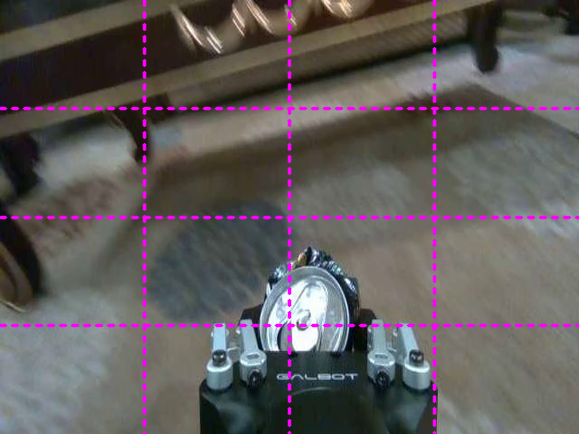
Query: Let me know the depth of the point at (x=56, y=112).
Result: 52.7cm
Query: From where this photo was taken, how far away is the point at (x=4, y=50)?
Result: 48.1cm
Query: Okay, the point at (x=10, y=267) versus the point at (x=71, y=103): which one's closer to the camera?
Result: The point at (x=71, y=103)
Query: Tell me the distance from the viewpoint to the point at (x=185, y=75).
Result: 50.5cm
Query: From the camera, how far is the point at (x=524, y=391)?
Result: 37.4cm
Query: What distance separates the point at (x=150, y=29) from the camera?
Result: 46.8cm
